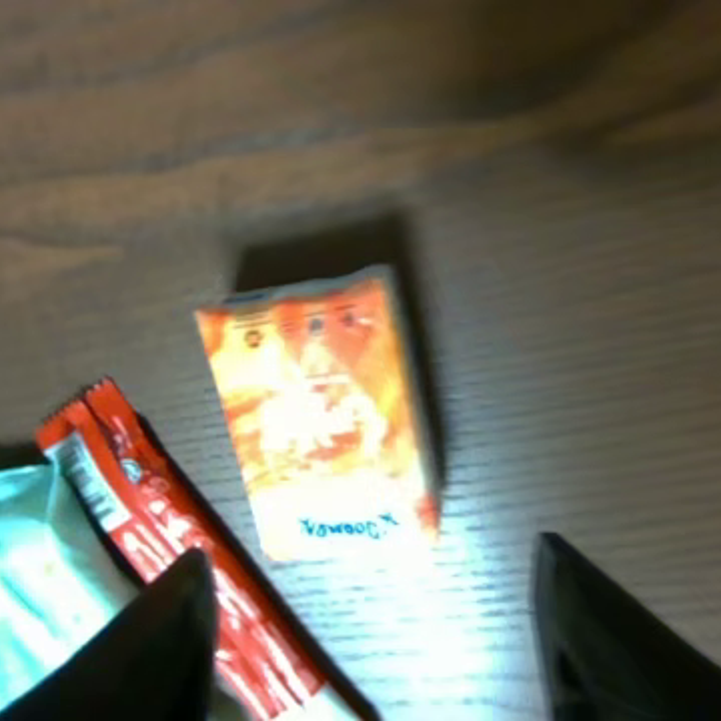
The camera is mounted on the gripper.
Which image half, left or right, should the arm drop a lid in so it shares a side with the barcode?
left
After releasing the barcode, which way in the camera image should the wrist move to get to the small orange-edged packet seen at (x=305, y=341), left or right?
right
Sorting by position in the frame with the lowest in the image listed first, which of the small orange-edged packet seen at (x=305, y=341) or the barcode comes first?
the barcode
